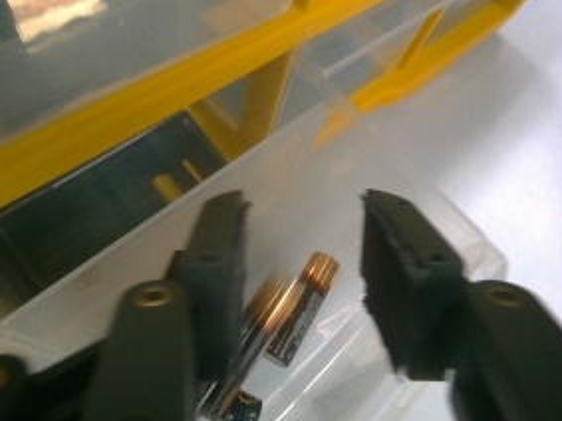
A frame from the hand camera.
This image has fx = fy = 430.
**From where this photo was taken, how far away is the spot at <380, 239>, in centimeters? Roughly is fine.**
The depth is 9 cm.

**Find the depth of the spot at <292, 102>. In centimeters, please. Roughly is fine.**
About 16 cm from the camera.

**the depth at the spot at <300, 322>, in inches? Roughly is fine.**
Looks like 6 in.

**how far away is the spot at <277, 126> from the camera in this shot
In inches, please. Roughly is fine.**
I'd estimate 7 in.

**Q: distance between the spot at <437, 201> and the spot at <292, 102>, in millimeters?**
Roughly 141 mm.

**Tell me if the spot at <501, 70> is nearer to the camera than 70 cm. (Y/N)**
Y

